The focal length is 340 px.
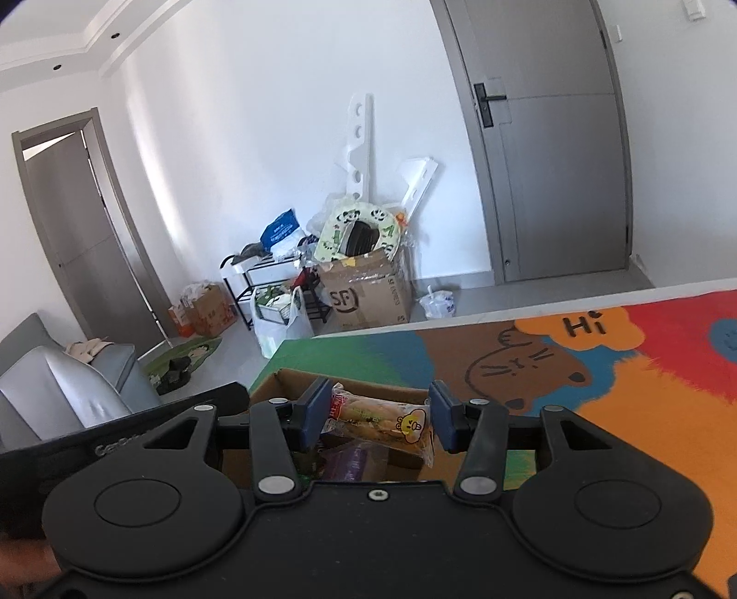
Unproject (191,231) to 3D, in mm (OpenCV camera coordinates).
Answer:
(-1327, -518, 2155)

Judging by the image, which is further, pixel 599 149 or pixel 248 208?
pixel 248 208

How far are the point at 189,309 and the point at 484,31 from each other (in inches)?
98.72

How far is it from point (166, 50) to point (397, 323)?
2.318 m

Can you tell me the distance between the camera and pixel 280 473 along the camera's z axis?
2.37 inches

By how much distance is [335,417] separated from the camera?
0.134 meters

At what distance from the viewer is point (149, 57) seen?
4.871ft

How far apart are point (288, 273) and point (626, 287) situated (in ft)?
6.218

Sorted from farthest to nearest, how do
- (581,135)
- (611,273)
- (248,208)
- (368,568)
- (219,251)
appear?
(219,251) → (248,208) → (611,273) → (581,135) → (368,568)

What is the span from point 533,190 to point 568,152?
0.922 feet

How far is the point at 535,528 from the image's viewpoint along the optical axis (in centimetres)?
4.3

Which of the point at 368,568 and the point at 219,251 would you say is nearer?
the point at 368,568

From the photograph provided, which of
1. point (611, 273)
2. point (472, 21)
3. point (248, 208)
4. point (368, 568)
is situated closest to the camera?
point (368, 568)

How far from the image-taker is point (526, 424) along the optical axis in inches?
3.40

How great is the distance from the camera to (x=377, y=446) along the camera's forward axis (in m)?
0.225

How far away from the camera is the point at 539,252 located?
172.2 cm

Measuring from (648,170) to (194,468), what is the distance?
180.1cm

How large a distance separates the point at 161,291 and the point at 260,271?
101.0 cm

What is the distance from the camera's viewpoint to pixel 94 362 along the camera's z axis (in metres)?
1.133

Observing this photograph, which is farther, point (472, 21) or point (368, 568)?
point (472, 21)

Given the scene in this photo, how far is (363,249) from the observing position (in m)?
1.636

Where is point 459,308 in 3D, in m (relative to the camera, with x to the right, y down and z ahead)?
(0.425, 0.023, 1.771)

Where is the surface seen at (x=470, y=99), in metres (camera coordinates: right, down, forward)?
(0.437, -0.981, 1.397)
